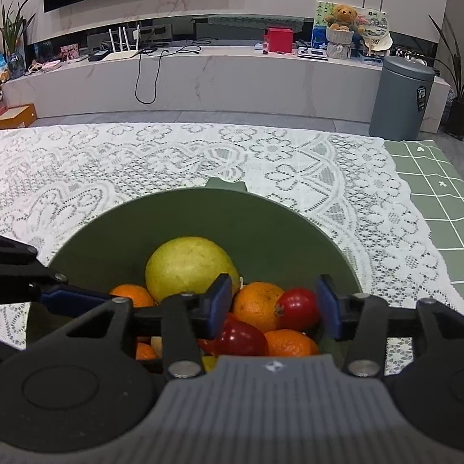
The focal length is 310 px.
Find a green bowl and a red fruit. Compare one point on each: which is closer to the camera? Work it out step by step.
Green bowl: at (271, 244), depth ≈ 22.0 cm
Red fruit: at (296, 308), depth ≈ 18.3 cm
Comparison: 18.3 < 22.0
Closer to the camera: red fruit
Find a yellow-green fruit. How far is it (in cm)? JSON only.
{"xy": [185, 264], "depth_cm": 19.4}
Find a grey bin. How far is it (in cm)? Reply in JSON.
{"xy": [405, 82], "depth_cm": 115.0}
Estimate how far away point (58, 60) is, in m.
1.43
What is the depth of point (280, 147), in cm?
44.2
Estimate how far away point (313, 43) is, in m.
1.48
